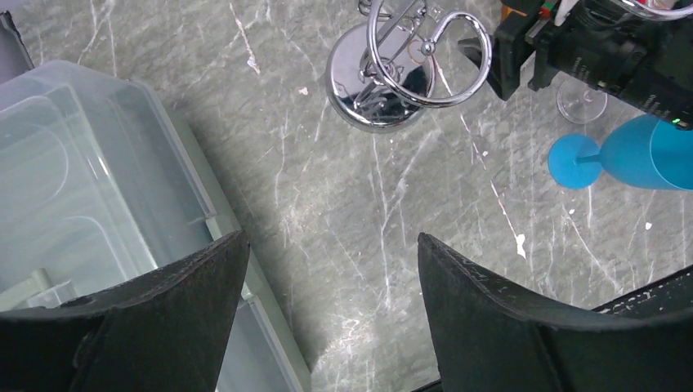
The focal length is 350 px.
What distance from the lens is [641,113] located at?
476 mm

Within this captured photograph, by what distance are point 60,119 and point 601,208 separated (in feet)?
2.02

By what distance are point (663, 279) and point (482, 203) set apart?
0.28m

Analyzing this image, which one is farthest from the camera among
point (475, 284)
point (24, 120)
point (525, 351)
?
point (24, 120)

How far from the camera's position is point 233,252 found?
13.1 cm

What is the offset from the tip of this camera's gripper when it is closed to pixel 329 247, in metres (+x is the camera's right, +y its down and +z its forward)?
(-0.015, 0.050, 0.329)

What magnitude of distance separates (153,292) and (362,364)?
0.45 metres

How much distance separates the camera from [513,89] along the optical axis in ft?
1.08

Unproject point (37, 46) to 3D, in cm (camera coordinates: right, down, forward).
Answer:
(-42.4, -20.9, 48.0)

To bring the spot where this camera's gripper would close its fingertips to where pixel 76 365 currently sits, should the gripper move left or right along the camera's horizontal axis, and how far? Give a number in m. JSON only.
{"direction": "left", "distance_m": 0.038}

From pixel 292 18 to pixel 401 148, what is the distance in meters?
0.23

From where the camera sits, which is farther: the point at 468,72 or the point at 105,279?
the point at 468,72

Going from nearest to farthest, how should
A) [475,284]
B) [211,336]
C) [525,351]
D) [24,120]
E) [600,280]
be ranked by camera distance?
[525,351] → [475,284] → [211,336] → [24,120] → [600,280]

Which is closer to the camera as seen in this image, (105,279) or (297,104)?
(105,279)

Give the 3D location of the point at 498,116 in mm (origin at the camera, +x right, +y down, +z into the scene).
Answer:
(207, -112, 478)

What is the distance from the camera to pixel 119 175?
0.29 m

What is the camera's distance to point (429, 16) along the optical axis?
0.48 metres

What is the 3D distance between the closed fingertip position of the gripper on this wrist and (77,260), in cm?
23.6

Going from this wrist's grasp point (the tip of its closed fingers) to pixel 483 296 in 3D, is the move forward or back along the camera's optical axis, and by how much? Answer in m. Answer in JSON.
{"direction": "back", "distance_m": 0.067}

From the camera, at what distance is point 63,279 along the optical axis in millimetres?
270

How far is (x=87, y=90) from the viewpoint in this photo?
0.969 feet

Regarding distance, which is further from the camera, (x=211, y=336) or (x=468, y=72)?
(x=468, y=72)

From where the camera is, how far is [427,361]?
1.571ft

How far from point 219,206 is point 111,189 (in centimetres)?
14.2

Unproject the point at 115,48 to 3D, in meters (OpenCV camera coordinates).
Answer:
(-0.316, -0.206, 0.480)

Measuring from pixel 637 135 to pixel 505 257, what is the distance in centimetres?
21.4

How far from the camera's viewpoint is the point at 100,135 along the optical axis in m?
0.29
